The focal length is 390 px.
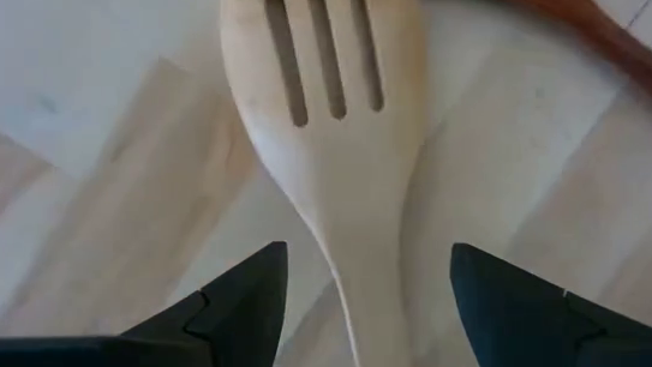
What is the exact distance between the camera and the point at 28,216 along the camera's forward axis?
0.417ft

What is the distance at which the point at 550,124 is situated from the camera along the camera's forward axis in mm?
133

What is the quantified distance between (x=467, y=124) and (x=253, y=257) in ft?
0.277

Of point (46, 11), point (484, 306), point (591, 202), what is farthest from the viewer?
point (591, 202)

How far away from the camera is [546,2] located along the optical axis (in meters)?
0.122

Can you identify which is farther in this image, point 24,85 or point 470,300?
point 24,85

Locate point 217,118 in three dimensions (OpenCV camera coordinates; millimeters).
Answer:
(-35, -21, 126)

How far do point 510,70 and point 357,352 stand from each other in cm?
11.4

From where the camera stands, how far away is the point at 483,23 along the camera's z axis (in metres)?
0.126

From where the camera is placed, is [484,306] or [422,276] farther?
[422,276]

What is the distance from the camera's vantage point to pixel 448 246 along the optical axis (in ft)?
0.453

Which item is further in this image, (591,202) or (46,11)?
(591,202)

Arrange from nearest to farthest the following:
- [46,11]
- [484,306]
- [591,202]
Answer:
[484,306], [46,11], [591,202]

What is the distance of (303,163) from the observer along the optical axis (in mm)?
127

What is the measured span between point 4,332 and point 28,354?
132mm

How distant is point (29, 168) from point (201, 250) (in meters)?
0.059

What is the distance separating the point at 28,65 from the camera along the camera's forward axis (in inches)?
4.73

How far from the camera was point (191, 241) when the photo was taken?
0.132m

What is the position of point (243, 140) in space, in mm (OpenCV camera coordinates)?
(-27, -14, 128)

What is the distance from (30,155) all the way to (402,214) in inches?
4.82

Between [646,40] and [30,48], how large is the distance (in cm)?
20.1

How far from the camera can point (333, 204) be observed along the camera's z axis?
0.433 feet

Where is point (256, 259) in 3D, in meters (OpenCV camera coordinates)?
(-0.017, 0.018, 0.093)
